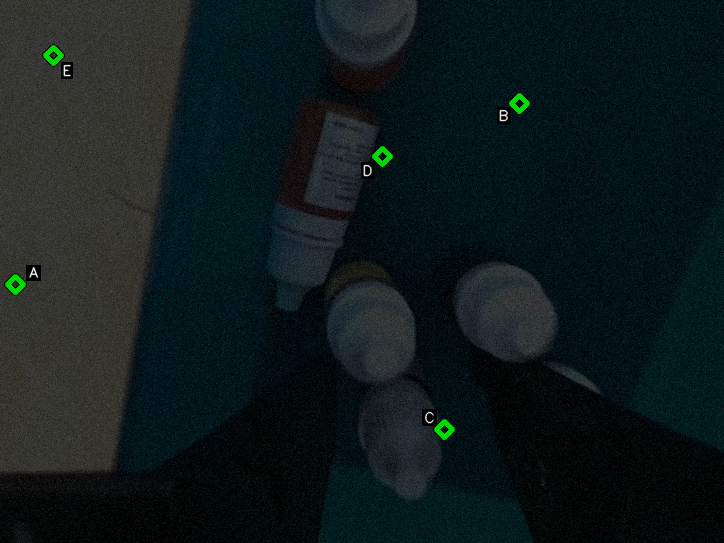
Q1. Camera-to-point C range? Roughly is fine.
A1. Point C has a depth from the camera of 135 mm.

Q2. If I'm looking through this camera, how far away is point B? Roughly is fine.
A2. The estimated depth of point B from the camera is 116 mm.

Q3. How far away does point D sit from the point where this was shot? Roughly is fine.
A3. The camera sees point D at a depth of 118 mm.

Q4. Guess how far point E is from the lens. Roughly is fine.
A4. In this image, the depth of point E is roughly 114 mm.

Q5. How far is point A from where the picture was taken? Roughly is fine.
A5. From the lens, point A is about 126 mm away.

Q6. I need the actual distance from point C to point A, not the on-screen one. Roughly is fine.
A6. From point C to point A it is 120 mm.

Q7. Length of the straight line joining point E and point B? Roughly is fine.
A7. The vector from point E to point B has a length of 110 mm.

